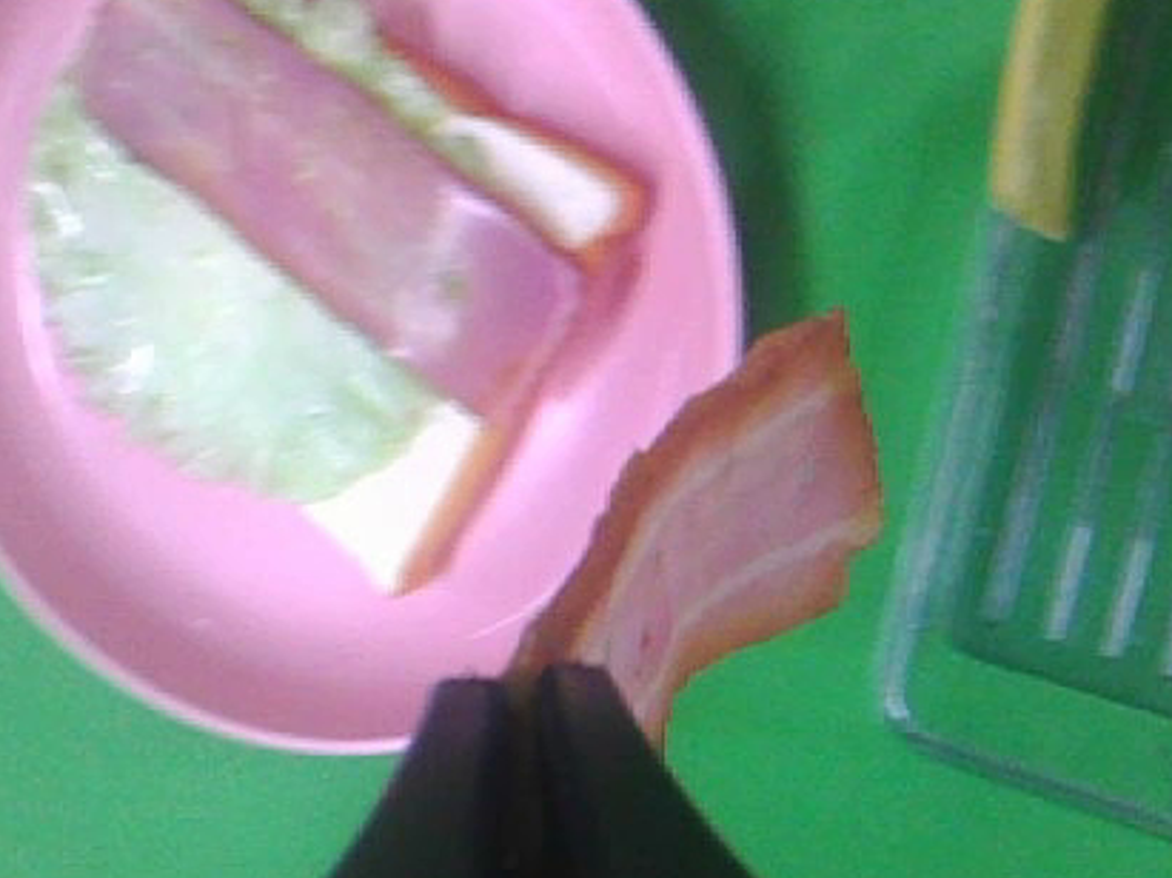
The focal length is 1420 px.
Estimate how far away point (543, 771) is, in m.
0.102
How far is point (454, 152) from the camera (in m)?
0.293
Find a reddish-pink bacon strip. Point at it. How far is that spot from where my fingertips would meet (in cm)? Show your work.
Where the fingertips would meet: at (498, 778), depth: about 12.0 cm
Reddish-pink bacon strip: at (215, 101), depth: about 30.9 cm
Ahead = object depth - fingertip depth = 30.9 - 12.0 = 18.9 cm
Right of the fingertips: about -6.1 cm
Down from the fingertips: about -9.8 cm
Total distance = sqrt(ahead^2 + right^2 + down^2) = sqrt(18.9^2 + (-6.1)^2 + (-9.8)^2) = 22.1 cm
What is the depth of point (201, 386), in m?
0.323
